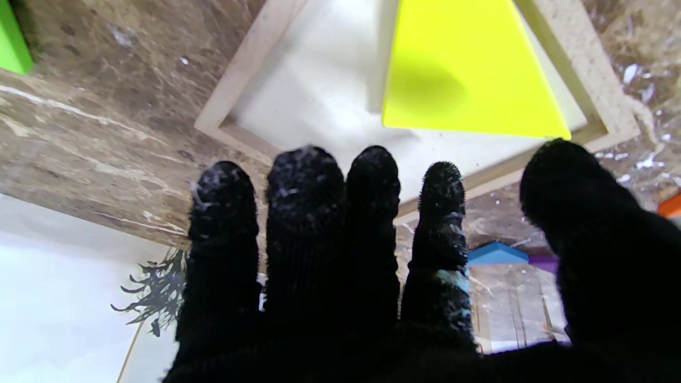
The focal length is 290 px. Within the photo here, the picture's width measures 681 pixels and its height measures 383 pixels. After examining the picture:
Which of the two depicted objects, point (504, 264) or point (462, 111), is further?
point (504, 264)

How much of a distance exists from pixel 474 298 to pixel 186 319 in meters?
0.399

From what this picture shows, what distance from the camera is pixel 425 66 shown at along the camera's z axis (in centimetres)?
11.9

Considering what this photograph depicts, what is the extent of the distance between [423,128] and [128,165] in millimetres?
220

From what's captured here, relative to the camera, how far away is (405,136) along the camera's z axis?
0.548 feet

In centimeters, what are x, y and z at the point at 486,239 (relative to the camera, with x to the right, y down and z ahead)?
(12.8, 4.6, 25.7)

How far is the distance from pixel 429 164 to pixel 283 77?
3.97 inches

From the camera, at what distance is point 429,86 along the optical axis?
0.127 m

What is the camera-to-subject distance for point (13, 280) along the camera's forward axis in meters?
0.255

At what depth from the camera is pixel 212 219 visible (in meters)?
0.088

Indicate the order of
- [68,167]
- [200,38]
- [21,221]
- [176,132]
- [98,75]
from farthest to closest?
[21,221], [68,167], [176,132], [98,75], [200,38]

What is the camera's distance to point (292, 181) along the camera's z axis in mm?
77

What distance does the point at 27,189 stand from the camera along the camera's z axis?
27.2 cm

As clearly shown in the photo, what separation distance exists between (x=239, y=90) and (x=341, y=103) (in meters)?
0.051

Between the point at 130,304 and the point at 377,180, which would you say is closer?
the point at 377,180

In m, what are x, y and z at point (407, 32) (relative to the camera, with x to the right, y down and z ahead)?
(0.025, -0.059, 0.110)

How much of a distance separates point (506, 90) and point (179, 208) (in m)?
0.276

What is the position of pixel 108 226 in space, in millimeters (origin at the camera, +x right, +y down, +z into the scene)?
(-255, 42, 315)

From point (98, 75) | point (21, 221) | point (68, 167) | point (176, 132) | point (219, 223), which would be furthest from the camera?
point (21, 221)

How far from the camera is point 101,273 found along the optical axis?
29.9cm

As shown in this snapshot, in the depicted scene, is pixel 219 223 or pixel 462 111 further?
pixel 462 111

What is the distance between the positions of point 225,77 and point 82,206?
267 mm

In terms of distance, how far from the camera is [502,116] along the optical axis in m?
0.135
